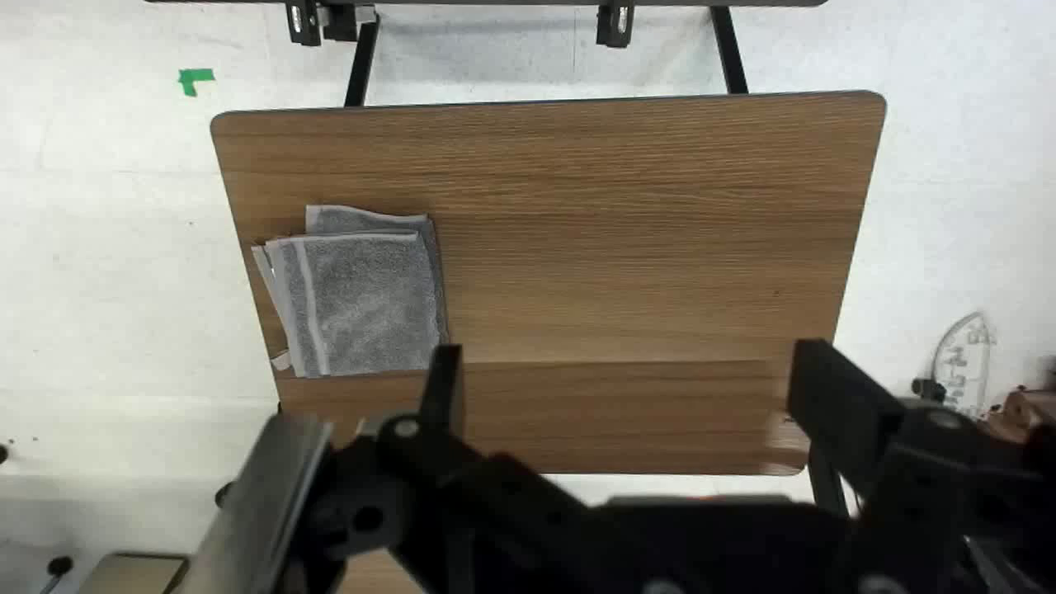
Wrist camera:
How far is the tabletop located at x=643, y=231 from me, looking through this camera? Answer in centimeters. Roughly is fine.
59 cm
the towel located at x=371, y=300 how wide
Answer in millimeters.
168 mm
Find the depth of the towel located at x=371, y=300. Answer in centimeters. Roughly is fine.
60 cm
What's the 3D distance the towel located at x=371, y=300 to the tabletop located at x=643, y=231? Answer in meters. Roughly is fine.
0.28 m
